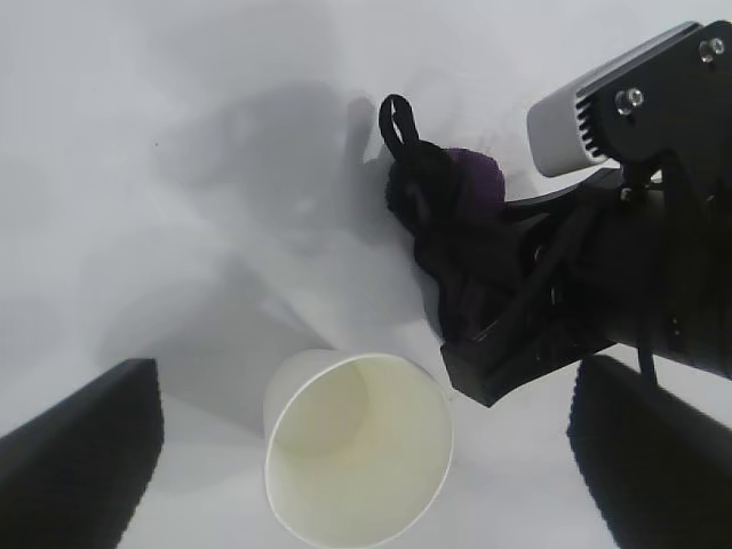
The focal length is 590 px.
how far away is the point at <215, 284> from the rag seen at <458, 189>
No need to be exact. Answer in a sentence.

The actual distance between the rag seen at <458, 189> and the point at <215, 284> is close to 5 inches.

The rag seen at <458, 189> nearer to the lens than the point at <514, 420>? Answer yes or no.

Yes

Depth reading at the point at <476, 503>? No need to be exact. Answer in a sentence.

From the viewpoint of this photo, the point at <476, 503> is 12 inches away.

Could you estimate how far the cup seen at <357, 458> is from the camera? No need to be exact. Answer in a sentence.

The cup seen at <357, 458> is at a depth of 11 inches.

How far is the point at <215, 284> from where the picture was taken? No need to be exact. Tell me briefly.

The point at <215, 284> sits 10 inches from the camera.

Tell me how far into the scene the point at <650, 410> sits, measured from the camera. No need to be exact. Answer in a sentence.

In camera coordinates, the point at <650, 410> has a depth of 4 inches.

